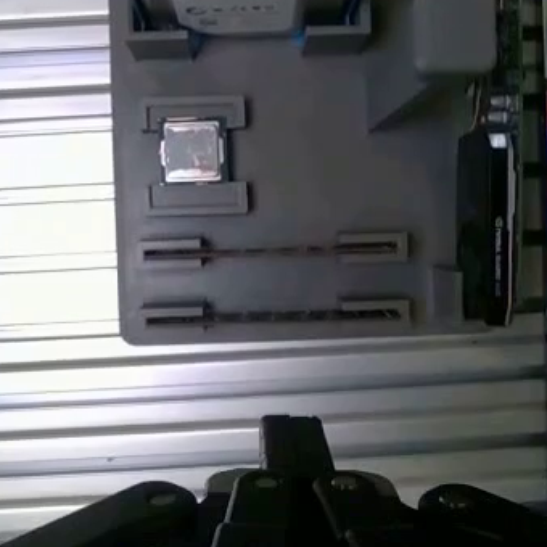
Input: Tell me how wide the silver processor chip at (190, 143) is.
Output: about 3 cm
